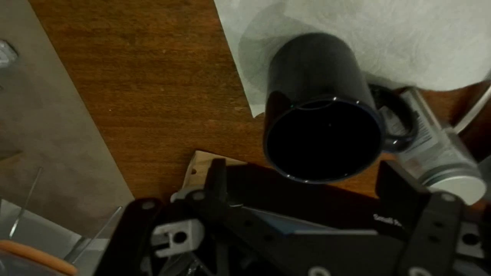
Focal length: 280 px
For a 20 cm opening, is the mug narrow enough? yes
Quick one: depth of the handle at 397,143? 20.0 cm
How far is the mug from where the picture was taken? 23.4 cm
